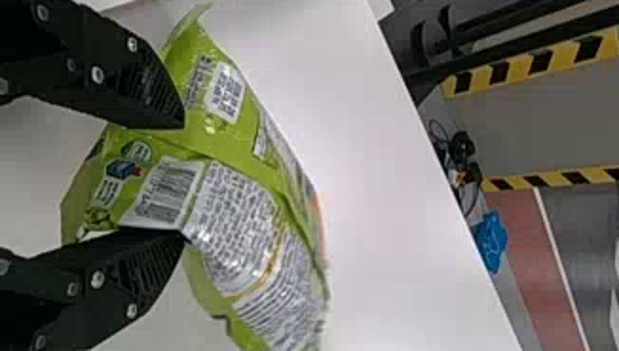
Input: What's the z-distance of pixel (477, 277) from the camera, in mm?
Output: 629 mm.
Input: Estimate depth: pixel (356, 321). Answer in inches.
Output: 17.0 in.
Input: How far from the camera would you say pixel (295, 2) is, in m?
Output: 0.401 m.
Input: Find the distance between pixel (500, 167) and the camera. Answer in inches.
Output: 89.4 in.
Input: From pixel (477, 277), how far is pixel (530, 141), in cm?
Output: 174.5 cm.
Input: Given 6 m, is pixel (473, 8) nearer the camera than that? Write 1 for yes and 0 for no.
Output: 1
